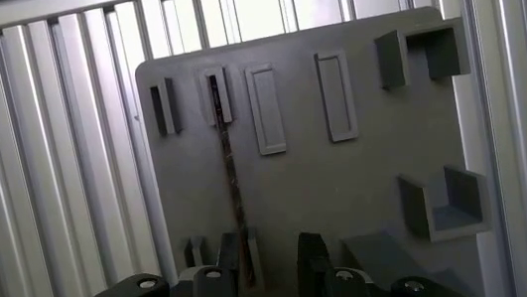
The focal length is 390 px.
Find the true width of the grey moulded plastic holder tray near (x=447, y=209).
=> That'd be about 5.1 centimetres.
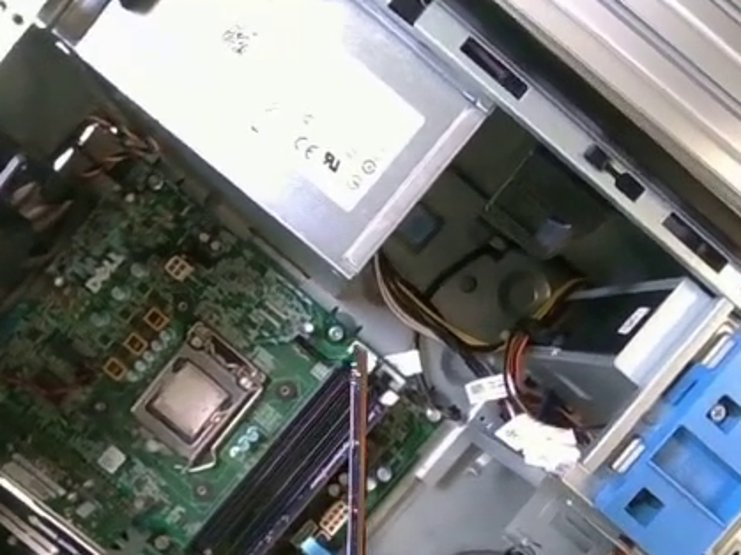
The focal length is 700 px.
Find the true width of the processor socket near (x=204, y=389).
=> That'd be about 6.6 centimetres.
